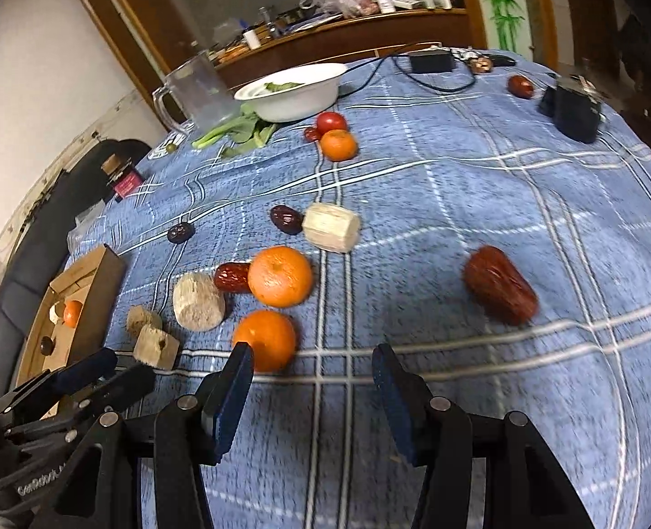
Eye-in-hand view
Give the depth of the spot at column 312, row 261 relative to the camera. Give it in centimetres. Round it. roughly 18 centimetres
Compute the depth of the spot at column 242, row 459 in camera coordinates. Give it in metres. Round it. roughly 0.11 metres
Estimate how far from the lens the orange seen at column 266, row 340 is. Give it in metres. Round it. roughly 0.13 metres
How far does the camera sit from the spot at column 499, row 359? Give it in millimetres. roughly 107 millimetres
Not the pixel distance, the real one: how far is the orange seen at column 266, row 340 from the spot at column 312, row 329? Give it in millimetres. roughly 30 millimetres
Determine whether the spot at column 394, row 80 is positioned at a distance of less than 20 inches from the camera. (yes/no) yes
